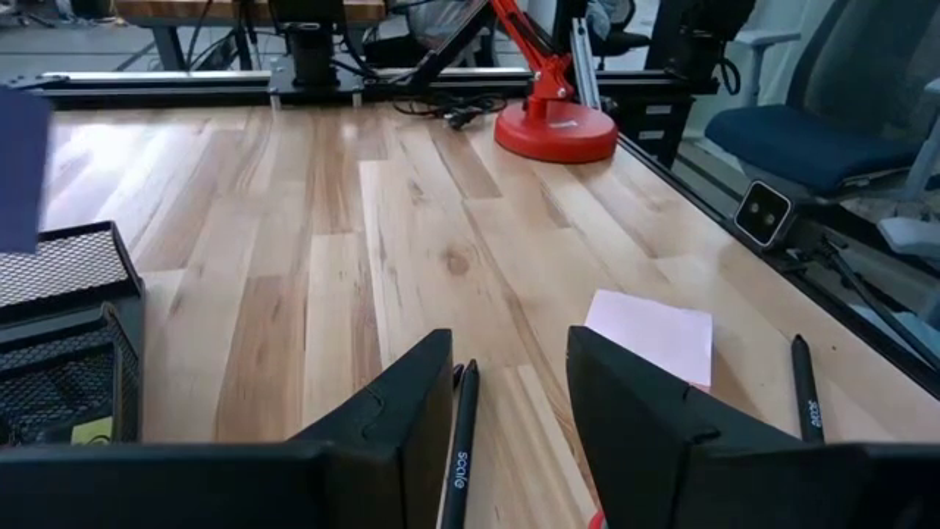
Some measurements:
how much further forward from the fingertips to the black pen at (804,381)
Tell me briefly.
=> It's 14.8 centimetres.
Side offset from my fingertips to the black pen at (804,381)? Tell me briefly.
=> 18.9 centimetres to the right, more or less.
